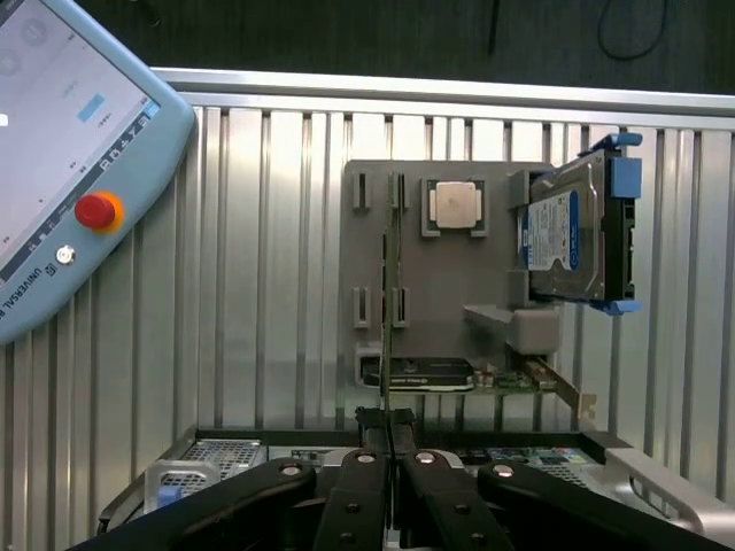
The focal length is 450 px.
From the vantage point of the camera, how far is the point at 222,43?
4.115ft

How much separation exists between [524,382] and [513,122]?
254 mm

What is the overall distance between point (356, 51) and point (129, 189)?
3.501 ft

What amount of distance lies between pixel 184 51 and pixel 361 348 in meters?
1.199

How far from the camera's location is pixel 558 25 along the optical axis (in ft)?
4.333

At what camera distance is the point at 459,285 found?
441 mm

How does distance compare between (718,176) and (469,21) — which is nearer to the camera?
(718,176)

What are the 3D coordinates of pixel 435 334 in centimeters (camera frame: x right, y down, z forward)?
(6.7, 5.2, 44.0)

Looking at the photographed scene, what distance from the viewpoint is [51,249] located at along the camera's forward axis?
396mm

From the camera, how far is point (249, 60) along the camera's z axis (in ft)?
4.129

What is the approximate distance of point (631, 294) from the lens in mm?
299

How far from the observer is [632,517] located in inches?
3.21

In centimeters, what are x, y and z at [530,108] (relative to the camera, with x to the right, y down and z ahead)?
(16.4, -17.3, 45.1)

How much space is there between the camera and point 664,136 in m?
0.459

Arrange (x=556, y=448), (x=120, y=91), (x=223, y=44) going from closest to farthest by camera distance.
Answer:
1. (x=120, y=91)
2. (x=556, y=448)
3. (x=223, y=44)

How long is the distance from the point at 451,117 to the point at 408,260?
14.9 centimetres

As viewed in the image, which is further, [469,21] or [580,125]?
[469,21]

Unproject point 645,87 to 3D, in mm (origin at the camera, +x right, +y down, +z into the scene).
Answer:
(837, -579, 1340)

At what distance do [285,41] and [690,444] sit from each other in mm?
1293

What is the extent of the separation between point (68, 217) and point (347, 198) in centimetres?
24.9

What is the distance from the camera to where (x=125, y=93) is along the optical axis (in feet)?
1.309

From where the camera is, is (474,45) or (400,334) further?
(474,45)

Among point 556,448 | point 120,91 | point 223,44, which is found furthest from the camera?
point 223,44
